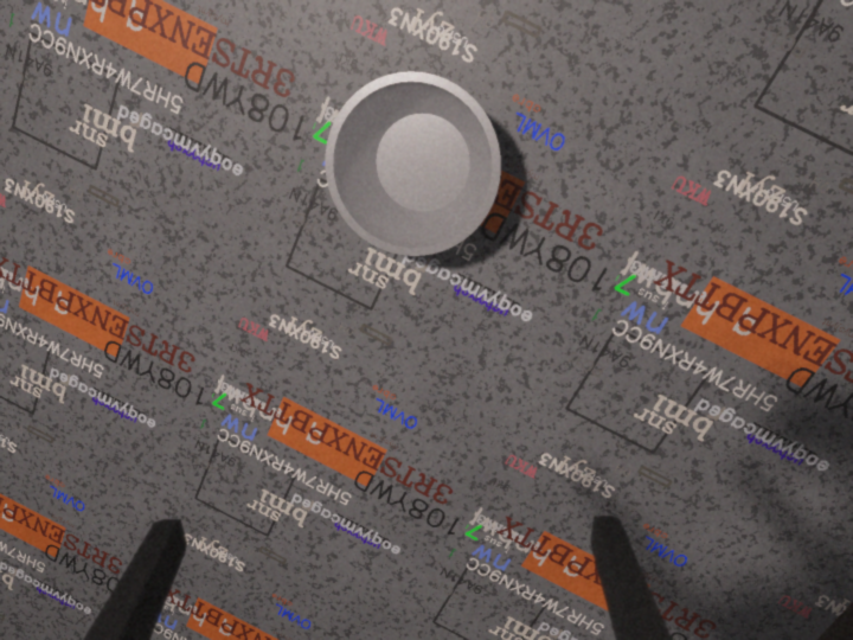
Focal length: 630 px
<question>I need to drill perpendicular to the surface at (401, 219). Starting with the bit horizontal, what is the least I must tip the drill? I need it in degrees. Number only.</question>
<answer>32</answer>
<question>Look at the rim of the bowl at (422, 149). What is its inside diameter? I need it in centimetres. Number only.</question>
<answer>8.6</answer>
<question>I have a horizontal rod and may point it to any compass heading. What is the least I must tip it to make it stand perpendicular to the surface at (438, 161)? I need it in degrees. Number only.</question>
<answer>90</answer>
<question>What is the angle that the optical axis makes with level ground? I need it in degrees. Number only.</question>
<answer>70</answer>
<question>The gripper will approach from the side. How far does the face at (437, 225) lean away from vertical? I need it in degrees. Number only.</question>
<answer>29</answer>
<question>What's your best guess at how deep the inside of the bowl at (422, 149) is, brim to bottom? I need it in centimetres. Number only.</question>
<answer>3.4</answer>
